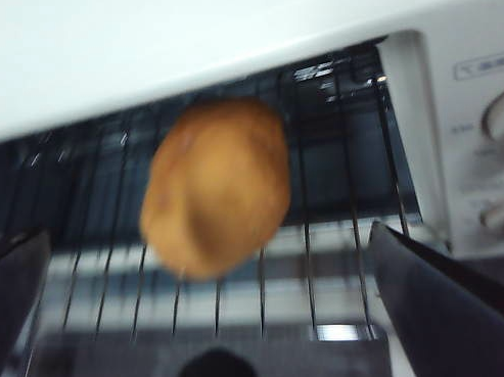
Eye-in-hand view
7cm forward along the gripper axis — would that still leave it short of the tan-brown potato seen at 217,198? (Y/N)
N
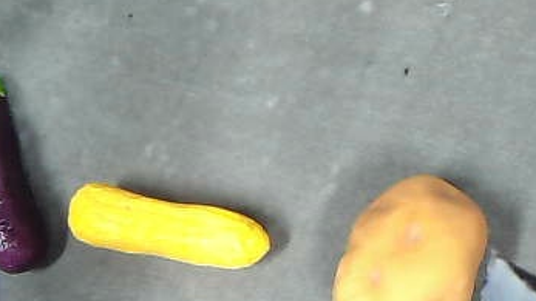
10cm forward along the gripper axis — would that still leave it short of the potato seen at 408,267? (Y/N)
Y
